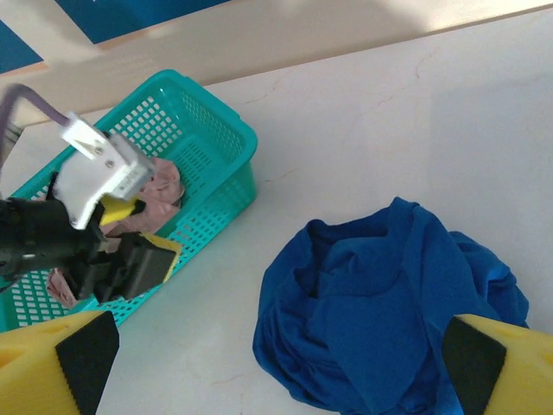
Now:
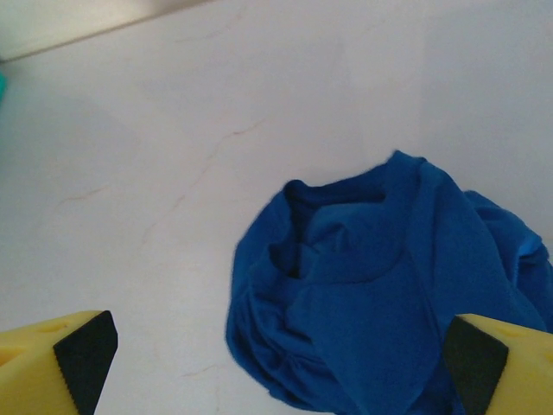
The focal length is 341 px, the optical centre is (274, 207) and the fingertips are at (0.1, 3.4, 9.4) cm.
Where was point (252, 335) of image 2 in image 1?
[276, 344]
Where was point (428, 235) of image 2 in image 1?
[418, 259]
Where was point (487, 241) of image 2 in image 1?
[463, 265]
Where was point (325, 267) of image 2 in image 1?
[339, 283]
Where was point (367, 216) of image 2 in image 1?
[373, 246]
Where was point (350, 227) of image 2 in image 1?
[360, 255]
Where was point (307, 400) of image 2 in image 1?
[321, 399]
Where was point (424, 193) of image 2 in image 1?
[416, 228]
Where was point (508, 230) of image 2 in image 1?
[480, 258]
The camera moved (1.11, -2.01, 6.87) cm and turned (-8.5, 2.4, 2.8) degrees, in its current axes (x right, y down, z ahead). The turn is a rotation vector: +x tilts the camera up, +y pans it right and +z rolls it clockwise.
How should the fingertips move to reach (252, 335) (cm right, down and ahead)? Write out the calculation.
Same point in image 1: (276, 344)
Lens distortion: small
Corrected for the turn = (276, 344) rotated by (8.5, -2.4, -2.8) degrees = (267, 288)
Shift in y = 288 - 335 = -47 px
Pixels from centre = 288 - 207 = 81 px
Depth = (focal length * move down - pixels from centre * move ahead) / shift = (341 * (-2.01) - 81 * 6.87) / (-47) = (-685.41 - 556.47) / (-47) = -1241.88 / (-47) = 26.4 cm
Right of the camera = (x - centre x) * depth / focal length = (252 - 274) * 26.4 / 341 = -1.7 cm
Down from the camera = (y - centre y) * depth / focal length = (335 - 207) * 26.4 / 341 = 9.9 cm
From the fingertips = (right, down, depth) - fingertips = (-1.7, 9.9, 26.4) - (0.1, 3.4, 9.4) = (-1.8, 6.5, 17.0) cm
If I closed now, would that point be between the fingertips? no
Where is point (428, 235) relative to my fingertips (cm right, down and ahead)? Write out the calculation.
Same point in image 1: (418, 259)
Lens distortion: small
Corrected for the turn = (418, 259) rotated by (8.5, -2.4, -2.8) degrees = (401, 201)
Shift in y = 201 - 235 = -34 px
Pixels from centre = 201 - 207 = -6 px
Depth = (focal length * move down - pixels from centre * move ahead) / shift = (341 * (-2.01) - (-6) * 6.87) / (-34) = (-685.41 - (-41.22)) / (-34) = -644.19 / (-34) = 18.9 cm
Right of the camera = (x - centre x) * depth / focal length = (428 - 274) * 18.9 / 341 = 8.5 cm
Down from the camera = (y - centre y) * depth / focal length = (235 - 207) * 18.9 / 341 = 1.6 cm
From the fingertips = (right, down, depth) - fingertips = (8.5, 1.6, 18.9) - (0.1, 3.4, 9.4) = (8.4, -1.8, 9.5) cm
If I closed now, would that point be between the fingertips? no
